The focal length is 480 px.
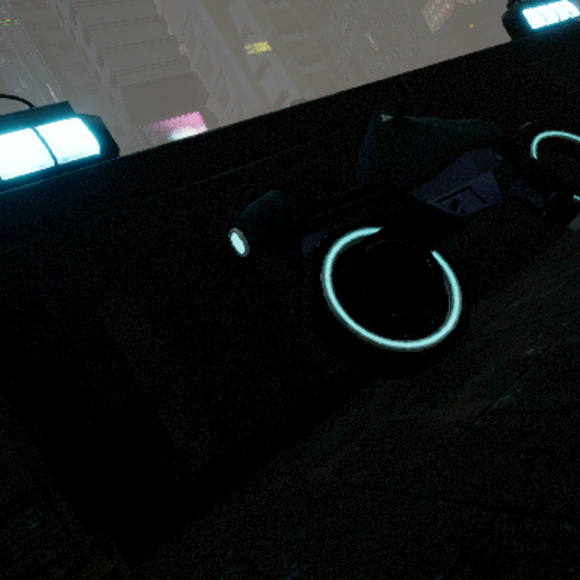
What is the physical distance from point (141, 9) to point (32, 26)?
13286 mm

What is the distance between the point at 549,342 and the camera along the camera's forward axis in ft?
6.21

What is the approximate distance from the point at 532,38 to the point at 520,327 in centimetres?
438

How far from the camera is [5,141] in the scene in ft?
9.40

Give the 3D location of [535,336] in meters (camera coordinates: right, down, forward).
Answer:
(1.13, 0.21, 2.07)

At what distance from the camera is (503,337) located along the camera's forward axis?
2.34 metres

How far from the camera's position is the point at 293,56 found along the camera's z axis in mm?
79907

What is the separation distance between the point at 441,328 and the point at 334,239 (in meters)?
0.75

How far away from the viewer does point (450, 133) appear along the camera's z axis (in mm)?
3107

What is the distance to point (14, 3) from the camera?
63.2 m

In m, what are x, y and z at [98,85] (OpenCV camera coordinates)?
(-22.67, -25.08, 63.27)

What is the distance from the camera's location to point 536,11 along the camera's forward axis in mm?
5247

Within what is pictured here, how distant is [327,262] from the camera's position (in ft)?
8.30

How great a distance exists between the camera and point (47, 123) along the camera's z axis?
9.81ft

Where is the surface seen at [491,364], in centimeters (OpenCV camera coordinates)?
(92, 34, 206)

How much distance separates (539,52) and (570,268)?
351 cm
